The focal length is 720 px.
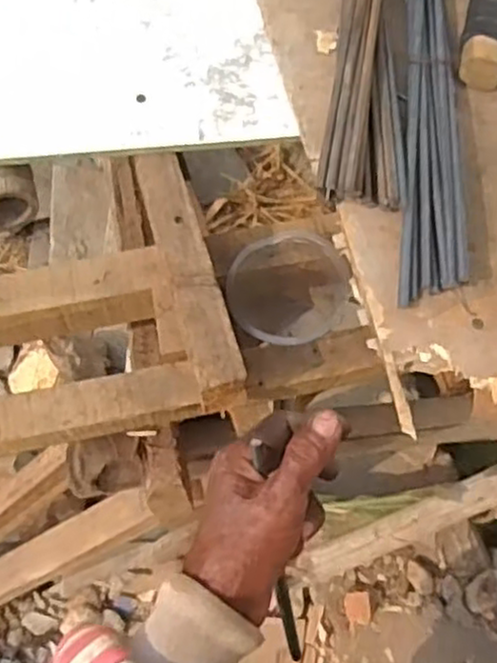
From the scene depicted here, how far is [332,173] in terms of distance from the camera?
19.11 inches

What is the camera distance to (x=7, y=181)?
1.786 ft

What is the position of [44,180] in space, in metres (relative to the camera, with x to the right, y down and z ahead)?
(-0.459, -0.340, 1.585)

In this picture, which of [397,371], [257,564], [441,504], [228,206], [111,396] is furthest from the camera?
[228,206]

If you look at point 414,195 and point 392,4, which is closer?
point 414,195

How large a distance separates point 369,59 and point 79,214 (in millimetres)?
1136

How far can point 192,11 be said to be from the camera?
1.958 feet

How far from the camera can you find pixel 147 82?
0.56 metres

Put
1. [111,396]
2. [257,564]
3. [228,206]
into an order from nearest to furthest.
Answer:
[257,564] → [111,396] → [228,206]

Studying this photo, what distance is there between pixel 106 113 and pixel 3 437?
0.838 ft

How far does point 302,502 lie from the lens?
0.41m

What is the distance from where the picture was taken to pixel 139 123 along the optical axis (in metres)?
0.55

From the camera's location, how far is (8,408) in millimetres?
513

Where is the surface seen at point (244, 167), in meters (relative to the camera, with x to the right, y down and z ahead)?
(-0.011, -0.406, 1.739)

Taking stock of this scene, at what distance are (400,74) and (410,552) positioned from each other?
41.22 inches

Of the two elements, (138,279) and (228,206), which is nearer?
(138,279)

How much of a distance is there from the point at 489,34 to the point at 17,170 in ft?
1.23

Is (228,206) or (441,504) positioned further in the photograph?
(228,206)

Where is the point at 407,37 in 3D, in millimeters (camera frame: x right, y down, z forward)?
(125, -230, 547)

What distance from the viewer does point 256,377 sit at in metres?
0.54

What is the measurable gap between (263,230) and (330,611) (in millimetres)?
964

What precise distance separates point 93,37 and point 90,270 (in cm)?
19.9

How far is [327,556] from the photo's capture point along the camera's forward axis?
50.81 inches
